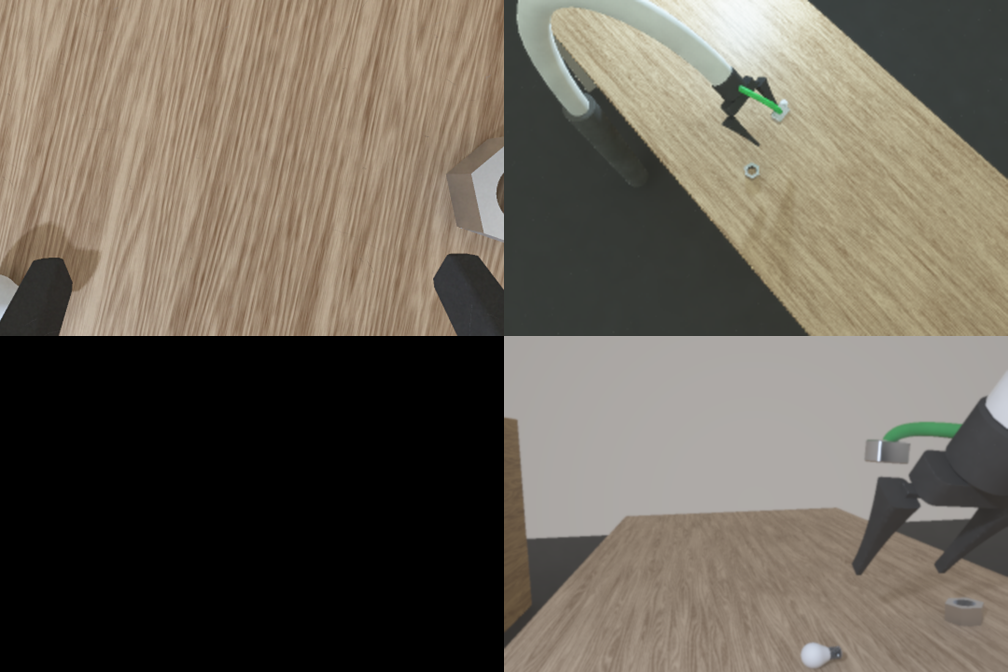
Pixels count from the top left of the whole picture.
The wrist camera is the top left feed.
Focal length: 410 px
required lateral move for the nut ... Right.
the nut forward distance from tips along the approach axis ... 1.8 inches.
